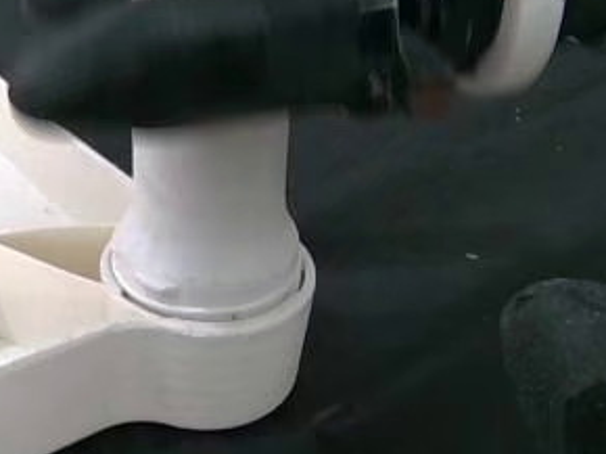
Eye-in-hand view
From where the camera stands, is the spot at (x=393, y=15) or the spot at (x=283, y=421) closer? The spot at (x=393, y=15)
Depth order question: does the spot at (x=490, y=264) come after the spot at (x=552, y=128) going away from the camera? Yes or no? No
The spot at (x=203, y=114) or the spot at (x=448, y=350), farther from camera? The spot at (x=448, y=350)
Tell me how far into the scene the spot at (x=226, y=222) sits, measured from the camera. ~20.9 centimetres
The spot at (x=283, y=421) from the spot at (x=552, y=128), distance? ~24.5 centimetres
